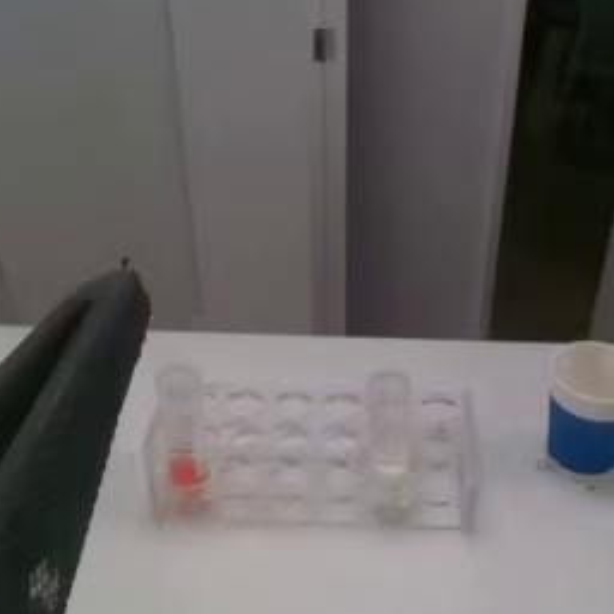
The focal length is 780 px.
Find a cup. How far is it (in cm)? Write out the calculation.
Location: (605, 375)
Endpoints: (588, 473), (611, 345)
Size in pixels = sqrt((611 - 588)^2 + (473 - 345)^2) = 130 px
True size ≈ 10.1 cm
Depth = focal length * true size / size in pixels = 780 * 10.1 / 130 = 60.6 cm
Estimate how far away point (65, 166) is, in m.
1.45
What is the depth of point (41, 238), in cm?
153.7
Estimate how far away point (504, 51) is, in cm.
115.6
